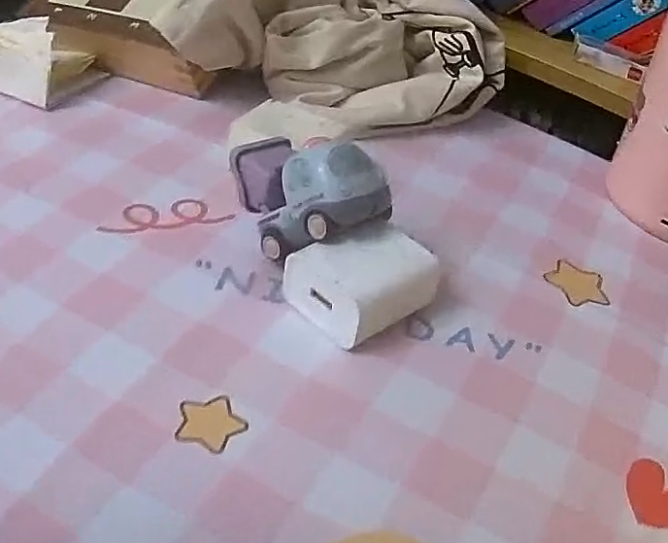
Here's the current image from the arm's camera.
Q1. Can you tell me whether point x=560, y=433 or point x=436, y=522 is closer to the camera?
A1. Point x=436, y=522.

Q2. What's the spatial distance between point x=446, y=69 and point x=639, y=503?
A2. Roughly 11.9 in.

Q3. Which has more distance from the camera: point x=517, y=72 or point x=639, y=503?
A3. Point x=517, y=72.

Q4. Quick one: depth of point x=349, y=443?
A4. Roughly 10.2 in.

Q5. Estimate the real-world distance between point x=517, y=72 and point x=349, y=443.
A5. Roughly 15.1 in.

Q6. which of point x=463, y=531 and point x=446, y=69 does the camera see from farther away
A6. Point x=446, y=69.

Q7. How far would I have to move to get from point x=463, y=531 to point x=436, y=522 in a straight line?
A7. Roughly 0.4 in.

